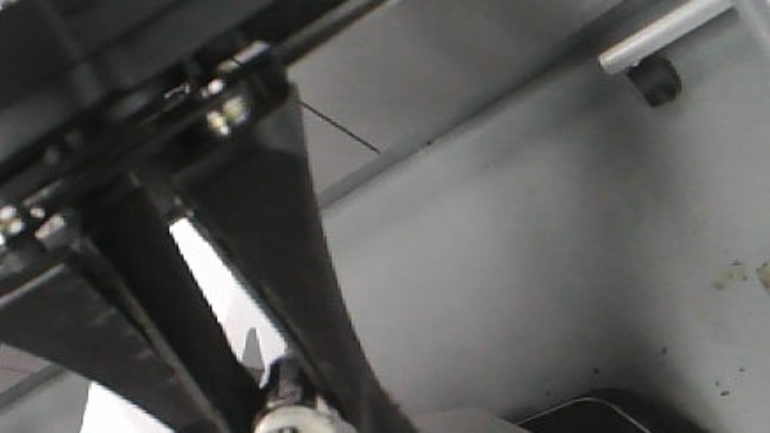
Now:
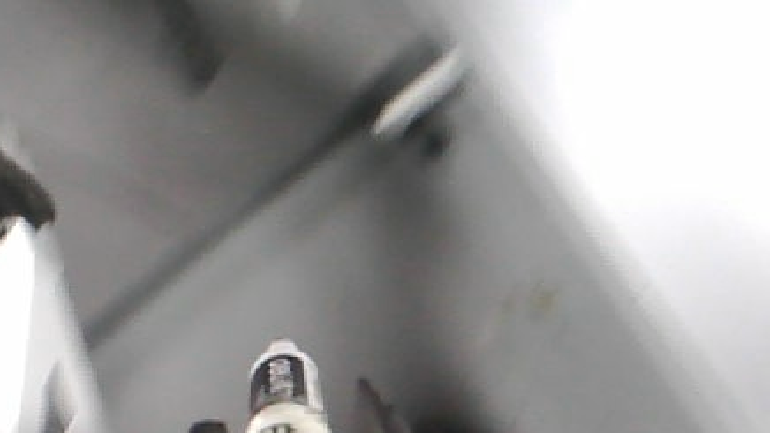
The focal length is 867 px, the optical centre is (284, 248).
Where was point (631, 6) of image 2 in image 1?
out of view
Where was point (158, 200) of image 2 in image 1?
[348, 118]
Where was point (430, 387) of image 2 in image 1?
[618, 356]
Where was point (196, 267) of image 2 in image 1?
[377, 189]
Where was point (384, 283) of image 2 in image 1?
[581, 235]
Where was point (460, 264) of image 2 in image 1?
[675, 226]
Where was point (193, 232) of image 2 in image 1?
[379, 153]
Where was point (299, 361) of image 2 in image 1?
moved
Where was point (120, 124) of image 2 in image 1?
hidden
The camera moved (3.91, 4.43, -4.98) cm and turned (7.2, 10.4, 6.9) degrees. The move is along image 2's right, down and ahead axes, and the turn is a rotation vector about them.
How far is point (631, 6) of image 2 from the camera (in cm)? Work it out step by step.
Match in image 1: out of view, so can't triangulate
Estimated depth ≈ 33.3 cm
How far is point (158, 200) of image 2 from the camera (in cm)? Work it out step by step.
Match in image 1: (348, 118)
Lens distortion: small
Without the rotation = (348, 118) rotated by (-7.2, -10.4, -6.9) degrees = (181, 230)
Disparity in y = 230 - 200 = 30 px
Pixels from centre = 230 - 248 = -18 px
Depth = (focal length * move down - pixels from centre * move ahead) / disparity = (867 * 4.43 - (-18) * (-4.98)) / 30 = (3840.81 - 89.64) / 30 = 3751.17 / 30 = 125.0 cm
